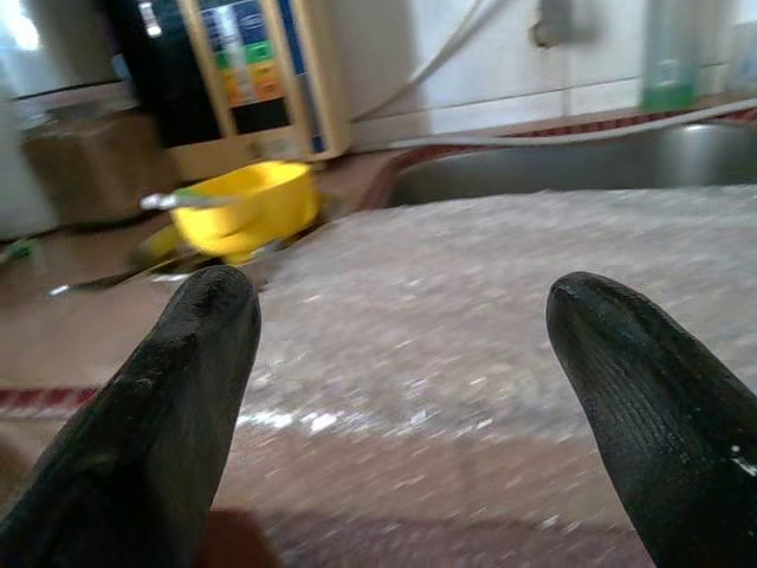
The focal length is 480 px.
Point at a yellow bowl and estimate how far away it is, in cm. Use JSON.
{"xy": [275, 194], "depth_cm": 34.0}
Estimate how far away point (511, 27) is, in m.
0.628
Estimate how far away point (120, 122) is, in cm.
51.8
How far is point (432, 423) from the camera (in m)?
0.199
